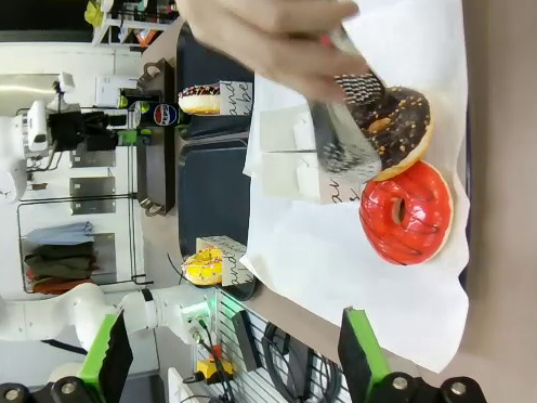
Prompt: For the chocolate donut at (196, 100) to end up at the red donut at (406, 209), does it shift right or left?
(a) left
(b) right
Response: (b) right

Prompt: if the fingers only open to 1 in, is the chocolate donut at (196, 100) too wide for them?
(a) No
(b) Yes
Response: (b) Yes

Prompt: Hey, can you tell me whether the chocolate donut at (196, 100) is closer to the camera or farther from it than the red donut at (406, 209)?
(a) farther
(b) closer
Response: (a) farther

Prompt: Down or up: in the picture, where is the red donut at (406, 209) compared with the chocolate donut at (196, 100)?
(a) up
(b) down
Response: (b) down

